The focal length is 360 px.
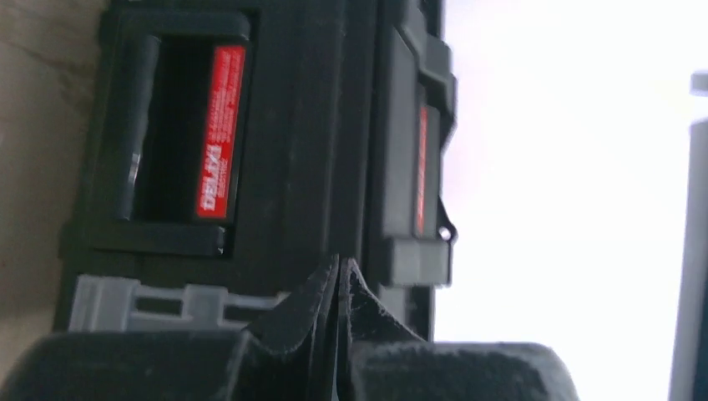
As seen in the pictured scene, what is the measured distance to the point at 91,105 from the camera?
1.118 feet

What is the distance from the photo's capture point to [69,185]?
0.322 meters

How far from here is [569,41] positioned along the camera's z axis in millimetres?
637

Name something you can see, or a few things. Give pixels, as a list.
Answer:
- handle [142,125]

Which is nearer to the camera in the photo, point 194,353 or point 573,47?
point 194,353

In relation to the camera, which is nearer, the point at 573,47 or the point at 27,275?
the point at 27,275

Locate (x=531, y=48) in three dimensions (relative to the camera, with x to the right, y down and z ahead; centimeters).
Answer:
(30.9, -27.9, 63.9)

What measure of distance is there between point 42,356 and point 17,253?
13.84 inches

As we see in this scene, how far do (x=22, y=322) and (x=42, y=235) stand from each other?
0.234 feet

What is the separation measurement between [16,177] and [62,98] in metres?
0.079

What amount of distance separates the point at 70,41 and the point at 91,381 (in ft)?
1.331

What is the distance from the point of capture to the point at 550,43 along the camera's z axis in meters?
0.636

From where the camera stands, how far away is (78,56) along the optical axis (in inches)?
12.83

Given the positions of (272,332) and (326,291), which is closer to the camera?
(272,332)

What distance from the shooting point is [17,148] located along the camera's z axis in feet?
0.916

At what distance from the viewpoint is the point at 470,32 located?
636mm

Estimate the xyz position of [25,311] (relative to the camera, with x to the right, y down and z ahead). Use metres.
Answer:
(-0.273, 0.088, 0.290)

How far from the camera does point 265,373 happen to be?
43mm
